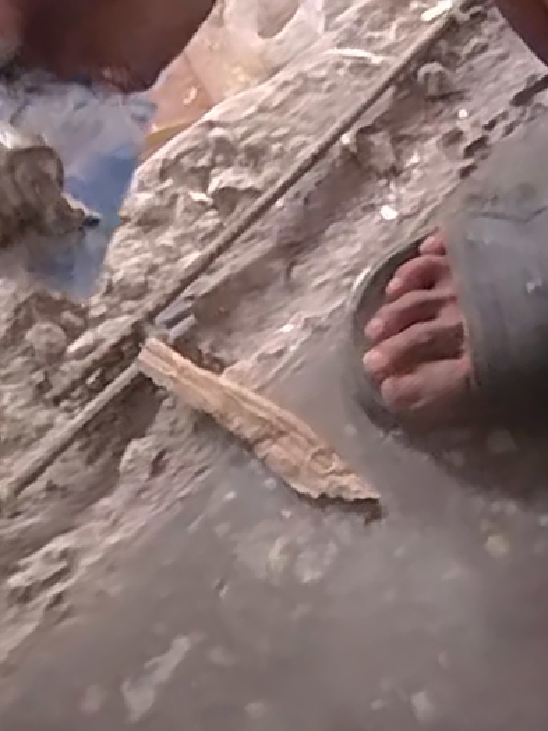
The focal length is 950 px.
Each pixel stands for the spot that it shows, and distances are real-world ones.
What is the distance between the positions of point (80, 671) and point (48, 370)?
0.166 meters

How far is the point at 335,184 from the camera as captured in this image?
24.51 inches

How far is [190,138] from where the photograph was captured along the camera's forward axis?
0.616 m

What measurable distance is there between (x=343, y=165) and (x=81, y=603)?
0.322 m

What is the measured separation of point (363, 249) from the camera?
59.3 centimetres

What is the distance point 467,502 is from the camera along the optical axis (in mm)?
544

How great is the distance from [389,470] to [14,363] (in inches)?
8.77

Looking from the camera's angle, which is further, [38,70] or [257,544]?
[257,544]

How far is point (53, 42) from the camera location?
0.382 m

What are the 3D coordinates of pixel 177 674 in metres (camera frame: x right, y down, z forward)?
(-0.048, 0.149, 0.484)

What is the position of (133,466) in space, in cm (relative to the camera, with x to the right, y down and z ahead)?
(-7.7, 5.4, 52.1)

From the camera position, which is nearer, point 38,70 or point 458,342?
point 38,70

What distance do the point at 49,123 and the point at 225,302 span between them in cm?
22.9

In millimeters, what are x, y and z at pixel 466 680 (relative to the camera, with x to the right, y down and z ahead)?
(94, 154, 504)

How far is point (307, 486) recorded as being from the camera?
528mm

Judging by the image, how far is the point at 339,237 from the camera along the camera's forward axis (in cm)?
60.3

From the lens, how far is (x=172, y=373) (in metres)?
0.528

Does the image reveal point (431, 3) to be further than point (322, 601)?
Yes

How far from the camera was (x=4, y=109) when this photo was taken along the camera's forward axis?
36.5 cm

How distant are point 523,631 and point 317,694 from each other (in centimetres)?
11.1

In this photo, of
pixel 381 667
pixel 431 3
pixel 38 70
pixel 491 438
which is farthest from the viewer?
pixel 431 3

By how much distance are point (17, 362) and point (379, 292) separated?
216mm

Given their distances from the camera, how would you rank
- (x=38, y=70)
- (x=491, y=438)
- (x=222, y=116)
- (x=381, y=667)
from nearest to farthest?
(x=38, y=70) < (x=381, y=667) < (x=491, y=438) < (x=222, y=116)
